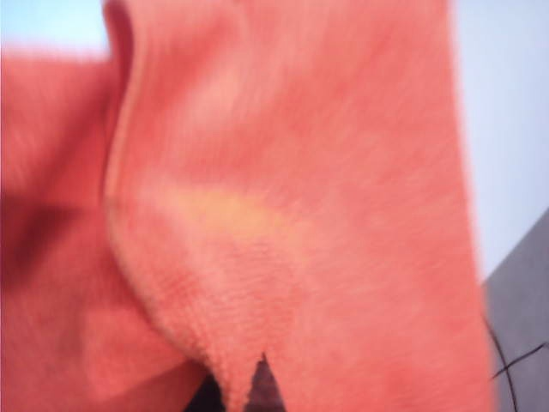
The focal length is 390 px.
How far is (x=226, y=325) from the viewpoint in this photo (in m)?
0.098

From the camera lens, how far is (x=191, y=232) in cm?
10.1

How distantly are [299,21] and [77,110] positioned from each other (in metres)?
0.068

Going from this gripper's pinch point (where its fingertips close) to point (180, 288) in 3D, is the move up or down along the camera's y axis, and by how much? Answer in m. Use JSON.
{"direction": "up", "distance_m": 0.018}

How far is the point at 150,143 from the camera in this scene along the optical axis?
9.9 cm

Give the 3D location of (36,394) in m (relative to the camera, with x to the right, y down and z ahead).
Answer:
(-0.056, 0.043, 0.089)

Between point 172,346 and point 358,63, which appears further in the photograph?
point 358,63

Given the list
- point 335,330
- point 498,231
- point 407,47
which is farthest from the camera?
point 498,231

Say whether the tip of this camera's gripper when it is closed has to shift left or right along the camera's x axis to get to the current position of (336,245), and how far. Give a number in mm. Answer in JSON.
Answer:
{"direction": "right", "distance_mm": 26}

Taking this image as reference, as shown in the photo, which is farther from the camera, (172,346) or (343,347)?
(343,347)

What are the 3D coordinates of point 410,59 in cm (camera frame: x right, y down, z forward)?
(4.4, -5.1, 13.5)

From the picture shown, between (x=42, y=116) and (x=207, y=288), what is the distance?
0.055 meters

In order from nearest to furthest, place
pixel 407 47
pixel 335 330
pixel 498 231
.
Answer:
pixel 335 330 < pixel 407 47 < pixel 498 231

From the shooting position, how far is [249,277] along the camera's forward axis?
0.105 m

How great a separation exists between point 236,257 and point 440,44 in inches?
4.12

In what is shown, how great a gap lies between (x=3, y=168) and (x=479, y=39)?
0.618 feet

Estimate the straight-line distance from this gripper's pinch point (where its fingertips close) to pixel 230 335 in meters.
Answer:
0.008

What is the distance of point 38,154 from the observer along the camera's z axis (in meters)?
0.087

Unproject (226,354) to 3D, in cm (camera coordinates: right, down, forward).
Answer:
(-1.4, 3.7, 9.7)

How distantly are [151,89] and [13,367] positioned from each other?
2.85 inches

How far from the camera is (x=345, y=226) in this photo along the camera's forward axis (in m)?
0.121

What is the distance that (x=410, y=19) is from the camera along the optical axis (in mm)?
134

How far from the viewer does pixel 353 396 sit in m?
0.113

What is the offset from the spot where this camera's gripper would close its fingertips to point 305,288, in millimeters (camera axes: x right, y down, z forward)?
(16, -14, 18)

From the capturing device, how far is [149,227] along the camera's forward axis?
97 millimetres

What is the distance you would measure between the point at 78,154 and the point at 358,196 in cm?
8.0

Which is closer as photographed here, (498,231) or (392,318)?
(392,318)
